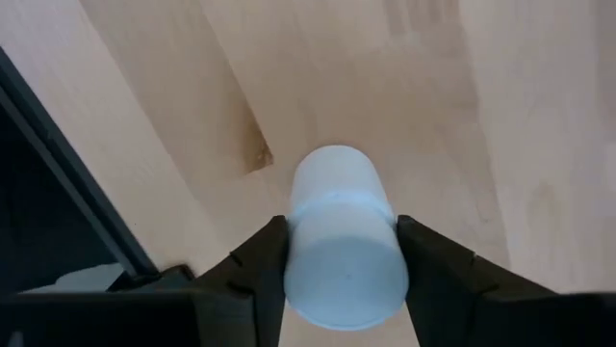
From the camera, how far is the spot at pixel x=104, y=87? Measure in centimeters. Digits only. 13.5
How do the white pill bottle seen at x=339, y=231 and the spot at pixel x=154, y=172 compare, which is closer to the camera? white pill bottle seen at x=339, y=231
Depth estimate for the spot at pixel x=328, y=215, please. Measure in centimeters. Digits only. 9.0
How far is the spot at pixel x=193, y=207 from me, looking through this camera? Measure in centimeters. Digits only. 15.6
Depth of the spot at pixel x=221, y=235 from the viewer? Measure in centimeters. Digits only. 16.2
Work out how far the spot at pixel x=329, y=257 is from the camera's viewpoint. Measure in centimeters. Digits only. 8.2
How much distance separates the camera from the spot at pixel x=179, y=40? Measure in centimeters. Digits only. 12.7
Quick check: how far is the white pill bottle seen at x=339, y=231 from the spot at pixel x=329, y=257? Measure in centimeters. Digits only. 0.7
